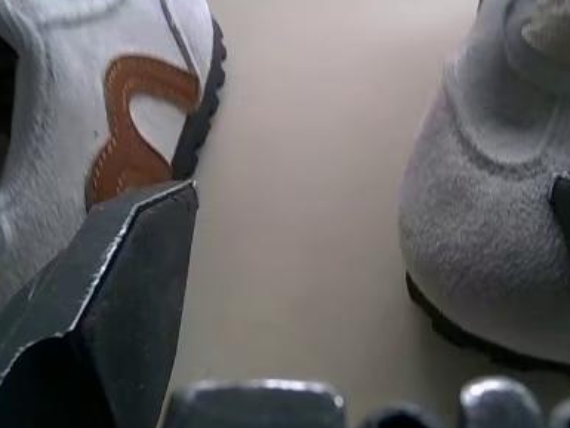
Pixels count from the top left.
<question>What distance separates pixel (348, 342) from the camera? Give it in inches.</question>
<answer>5.6 inches</answer>
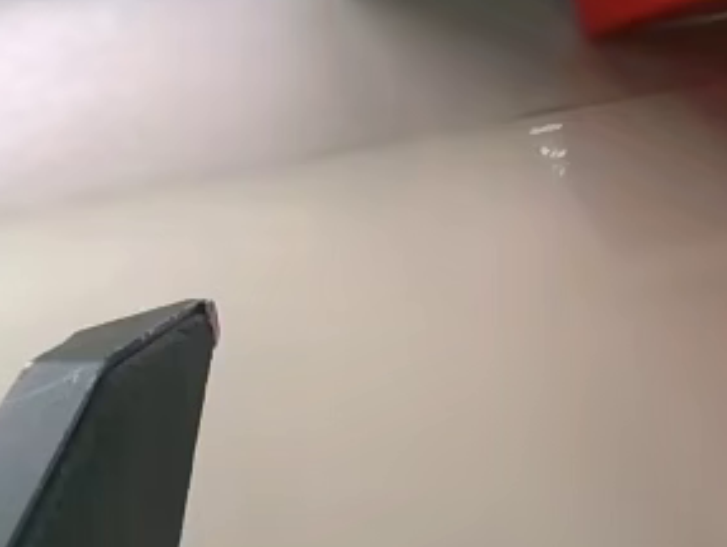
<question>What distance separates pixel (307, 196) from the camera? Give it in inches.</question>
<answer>10.7 inches</answer>
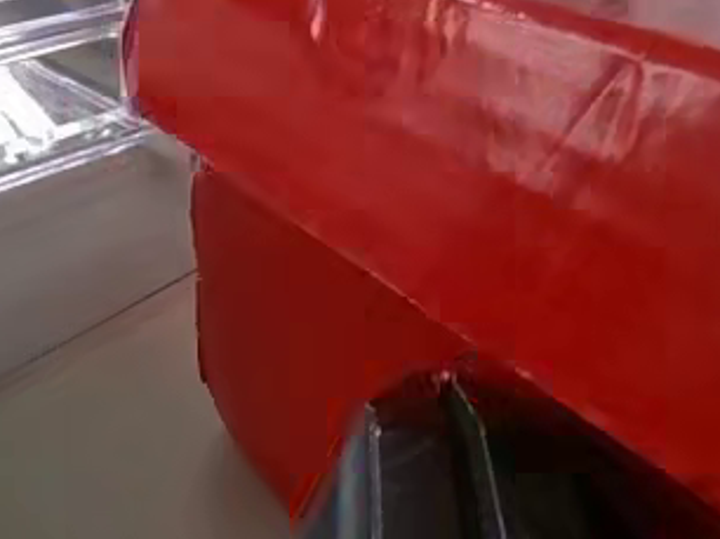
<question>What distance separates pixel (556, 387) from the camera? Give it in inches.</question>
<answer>2.8 inches</answer>
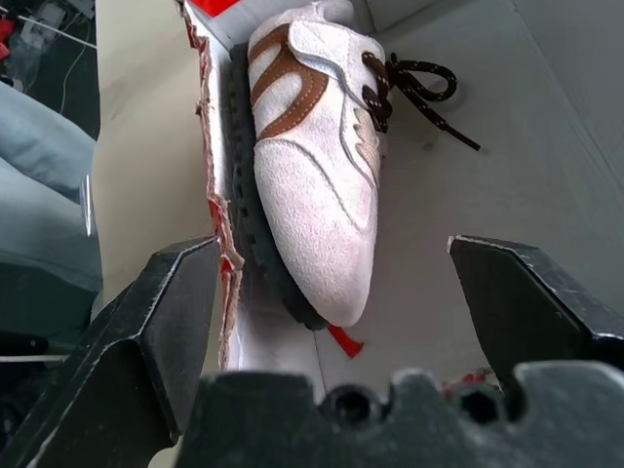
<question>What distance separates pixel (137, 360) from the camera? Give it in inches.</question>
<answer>2.3 inches</answer>
